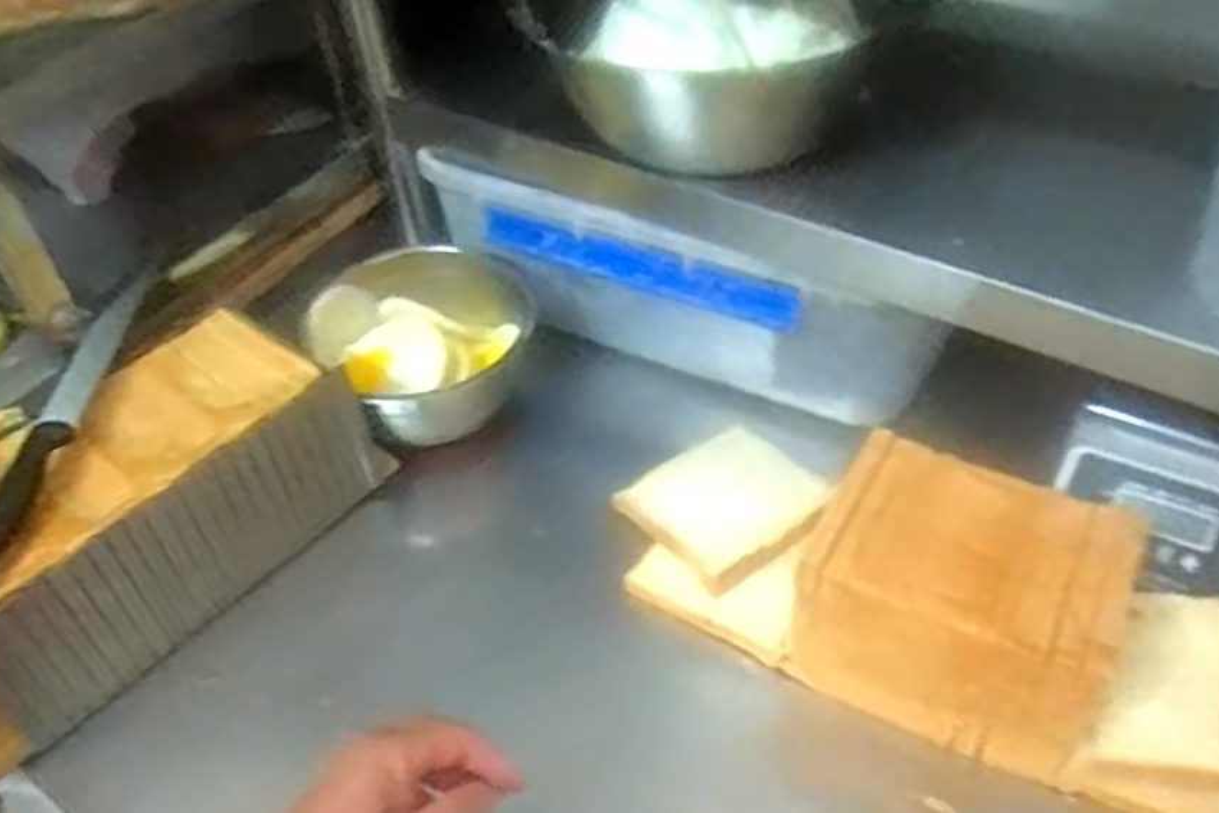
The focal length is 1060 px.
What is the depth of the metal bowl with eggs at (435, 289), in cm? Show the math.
Opposite edges: (302, 327), (535, 327)
Real span ≈ 18.2 cm
Apparent span = 535 - 302 = 233 px
Distance from the camera = focal length * real span / apparent span = 1060 * 18.2 / 233 = 82.8 cm
